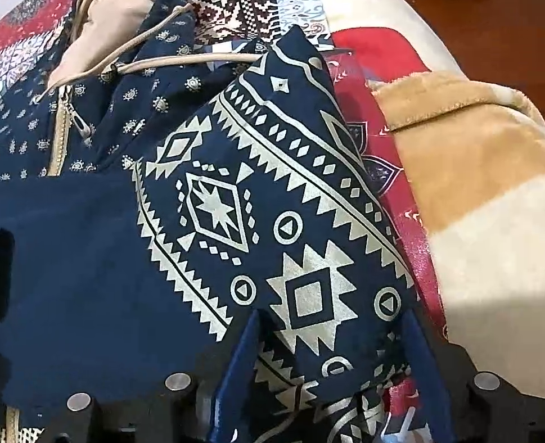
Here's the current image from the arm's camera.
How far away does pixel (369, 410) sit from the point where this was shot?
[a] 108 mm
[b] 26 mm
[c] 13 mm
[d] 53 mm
a
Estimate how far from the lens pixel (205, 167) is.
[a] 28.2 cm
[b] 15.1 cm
b
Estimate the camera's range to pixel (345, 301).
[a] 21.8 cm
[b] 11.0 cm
b
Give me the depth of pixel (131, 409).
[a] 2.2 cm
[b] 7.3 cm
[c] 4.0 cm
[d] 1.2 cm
b
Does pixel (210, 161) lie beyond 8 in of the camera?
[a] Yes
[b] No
b
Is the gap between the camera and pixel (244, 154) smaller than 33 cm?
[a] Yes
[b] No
a
